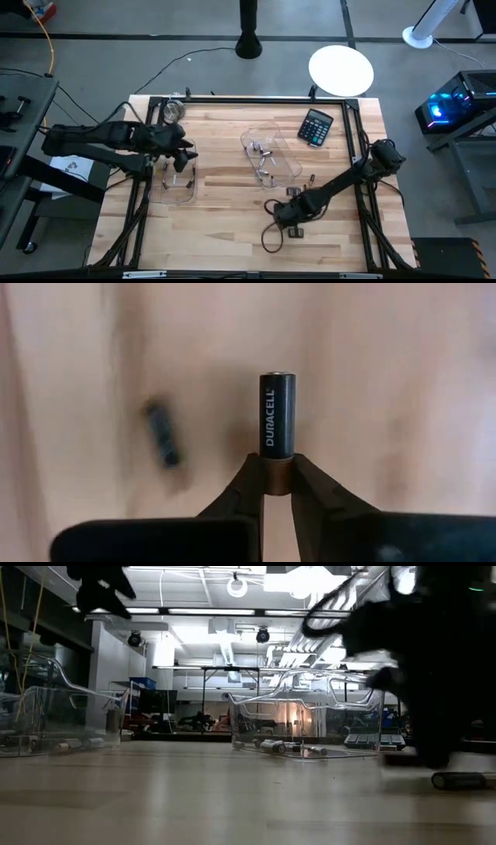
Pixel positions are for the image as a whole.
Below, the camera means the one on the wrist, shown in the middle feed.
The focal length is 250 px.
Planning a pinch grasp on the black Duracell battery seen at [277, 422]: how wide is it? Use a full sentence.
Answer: The black Duracell battery seen at [277, 422] is approximately 13mm in width.
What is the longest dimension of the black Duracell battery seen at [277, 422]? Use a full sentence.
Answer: The real-world length of the black Duracell battery seen at [277, 422] comes to approximately 47mm.
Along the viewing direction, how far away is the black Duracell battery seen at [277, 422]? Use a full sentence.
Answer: The black Duracell battery seen at [277, 422] appears at a camera distance of 95mm.
